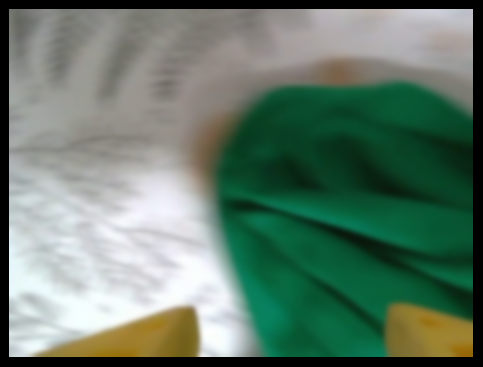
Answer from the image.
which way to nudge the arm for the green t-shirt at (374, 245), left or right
right
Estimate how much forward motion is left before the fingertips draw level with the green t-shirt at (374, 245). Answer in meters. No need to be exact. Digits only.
0.06
